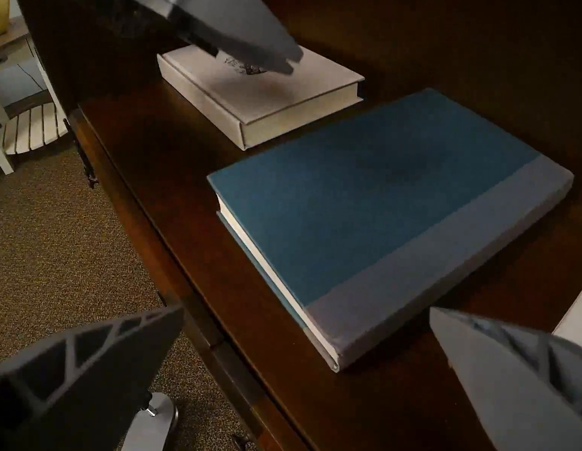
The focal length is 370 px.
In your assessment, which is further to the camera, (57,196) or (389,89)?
(57,196)

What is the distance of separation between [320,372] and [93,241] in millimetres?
1371

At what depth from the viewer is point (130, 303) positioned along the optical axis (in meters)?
1.158

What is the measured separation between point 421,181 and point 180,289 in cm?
19.3

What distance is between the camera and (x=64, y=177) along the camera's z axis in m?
1.642

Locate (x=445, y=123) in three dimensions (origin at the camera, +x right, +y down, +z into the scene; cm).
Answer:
(13.7, -9.0, 31.4)

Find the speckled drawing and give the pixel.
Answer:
(243, 66)

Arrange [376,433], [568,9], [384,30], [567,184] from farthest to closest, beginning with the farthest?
[384,30], [567,184], [568,9], [376,433]

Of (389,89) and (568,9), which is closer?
(568,9)

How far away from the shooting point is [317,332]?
198mm

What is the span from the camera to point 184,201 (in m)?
0.317

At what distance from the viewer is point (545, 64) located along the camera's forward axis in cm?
25.1

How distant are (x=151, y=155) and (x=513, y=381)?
1.205ft

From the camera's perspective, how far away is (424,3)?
0.309m

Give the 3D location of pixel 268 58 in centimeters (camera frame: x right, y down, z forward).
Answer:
(-1.2, -8.3, 17.9)

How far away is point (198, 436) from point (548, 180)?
93.0 centimetres

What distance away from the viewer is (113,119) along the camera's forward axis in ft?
1.409

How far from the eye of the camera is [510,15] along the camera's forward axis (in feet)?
0.831
